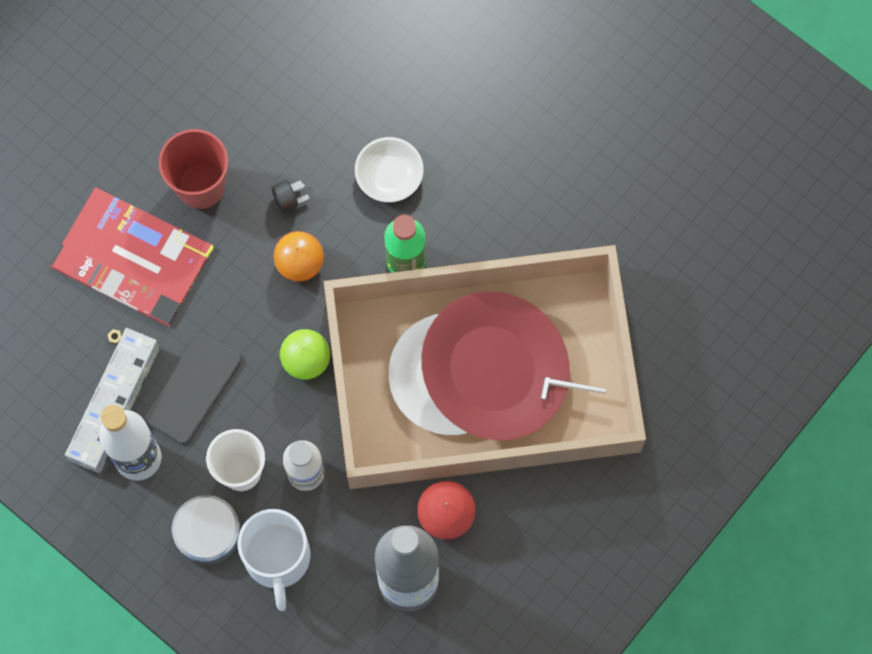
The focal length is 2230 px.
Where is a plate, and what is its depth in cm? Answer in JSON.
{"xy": [494, 365], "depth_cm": 289.9}
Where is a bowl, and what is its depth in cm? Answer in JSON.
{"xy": [389, 169], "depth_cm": 299.9}
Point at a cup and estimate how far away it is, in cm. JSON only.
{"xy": [236, 459], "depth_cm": 289.2}
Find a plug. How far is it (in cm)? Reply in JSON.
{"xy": [288, 195], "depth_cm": 295.0}
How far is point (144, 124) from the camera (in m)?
3.021
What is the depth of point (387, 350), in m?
2.932
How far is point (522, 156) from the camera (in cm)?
300.7
